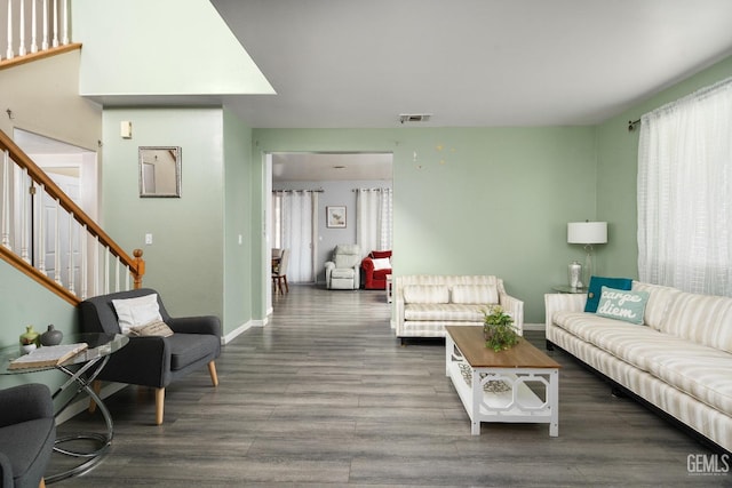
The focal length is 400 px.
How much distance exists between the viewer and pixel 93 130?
14.0 feet

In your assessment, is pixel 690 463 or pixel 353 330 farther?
pixel 353 330

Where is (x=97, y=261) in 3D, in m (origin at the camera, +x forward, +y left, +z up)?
(3.00, 2.01, -0.13)

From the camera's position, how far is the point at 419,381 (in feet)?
11.0

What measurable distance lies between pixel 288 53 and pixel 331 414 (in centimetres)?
270

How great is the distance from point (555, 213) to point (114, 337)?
496cm

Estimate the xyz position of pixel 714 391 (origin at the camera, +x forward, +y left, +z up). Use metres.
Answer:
(2.10, -1.83, -0.78)

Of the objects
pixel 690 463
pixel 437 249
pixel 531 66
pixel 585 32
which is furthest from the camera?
pixel 437 249

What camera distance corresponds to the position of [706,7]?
2.45 meters

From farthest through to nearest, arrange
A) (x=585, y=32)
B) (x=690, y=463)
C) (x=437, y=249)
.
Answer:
(x=437, y=249)
(x=585, y=32)
(x=690, y=463)

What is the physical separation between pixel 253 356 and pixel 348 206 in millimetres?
6393

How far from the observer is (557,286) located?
5.09 metres

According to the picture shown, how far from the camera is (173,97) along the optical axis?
4.14 meters

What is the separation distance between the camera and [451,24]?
2.68 meters

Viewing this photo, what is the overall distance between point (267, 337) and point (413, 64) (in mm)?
3372

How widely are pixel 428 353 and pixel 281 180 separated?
7.04m

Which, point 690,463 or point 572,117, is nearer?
point 690,463

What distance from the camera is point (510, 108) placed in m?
4.43

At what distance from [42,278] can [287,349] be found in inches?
92.8

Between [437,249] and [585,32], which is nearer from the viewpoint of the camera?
[585,32]

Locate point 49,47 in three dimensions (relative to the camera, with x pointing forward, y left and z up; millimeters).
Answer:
(3963, 3141, 1954)

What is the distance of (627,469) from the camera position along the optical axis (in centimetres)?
206

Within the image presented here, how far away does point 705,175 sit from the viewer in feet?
11.0
